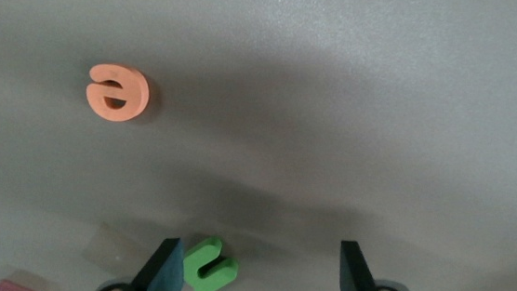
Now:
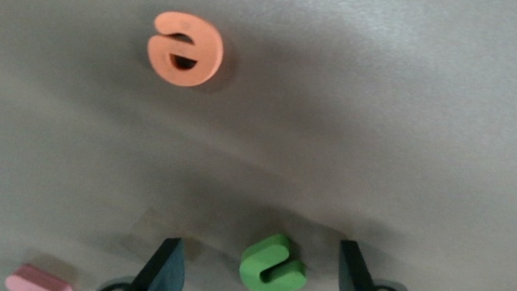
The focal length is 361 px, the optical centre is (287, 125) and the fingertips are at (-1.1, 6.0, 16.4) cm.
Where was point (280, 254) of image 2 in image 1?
[212, 253]
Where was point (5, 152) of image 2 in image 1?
out of view
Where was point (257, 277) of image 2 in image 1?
[195, 274]
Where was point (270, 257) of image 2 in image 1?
[204, 256]
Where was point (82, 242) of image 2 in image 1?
[48, 257]
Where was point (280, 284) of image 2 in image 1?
[215, 279]
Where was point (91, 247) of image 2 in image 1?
[56, 261]
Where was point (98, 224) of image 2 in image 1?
[59, 241]
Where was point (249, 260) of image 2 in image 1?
[188, 259]
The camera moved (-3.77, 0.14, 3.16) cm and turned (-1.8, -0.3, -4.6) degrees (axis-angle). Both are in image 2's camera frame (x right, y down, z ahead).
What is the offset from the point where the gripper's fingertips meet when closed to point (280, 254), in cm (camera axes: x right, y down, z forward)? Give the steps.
Same point in image 1: (212, 253)
Lens distortion: small
Without the rotation = (212, 253) rotated by (1.8, 0.3, 4.6) degrees = (205, 234)
Disparity in x = 205 − 280 = -75 px
Pixels from centre = 205 − 287 = -82 px
Depth = (focal length × move right − pixels from centre × move ahead) ÷ disparity = (361 × (-3.77) − (-82) × 3.16) ÷ (-75) = (-1360.97 − (-259.12)) ÷ (-75) = -1101.85 ÷ (-75) = 14.7 cm
Right of the camera = (x − centre x) × depth ÷ focal length = (280 − 287) × 14.7 ÷ 361 = -0.3 cm
Down from the camera = (y − centre y) × depth ÷ focal length = (254 − 125) × 14.7 ÷ 361 = 5.3 cm
Offset = (right, down, depth) − fingertips = (-0.3, 5.3, 14.7) − (-1.1, 6.0, 16.4) = (0.8, -0.7, -1.7) cm
Would the fingertips close on that exact spot? yes
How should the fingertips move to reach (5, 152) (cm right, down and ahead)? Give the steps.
Same point in image 1: out of view, so can't triangulate
Depth ≈ 14.4 cm
Right of the camera ≈ -11.4 cm
Down from the camera ≈ 1.1 cm
Offset = (right, down, depth) − fingertips = (-11.4, 1.1, 14.4) − (-1.1, 6.0, 16.4) = (-10.3, -4.9, -2.0) cm
Would the fingertips close on that exact spot? no
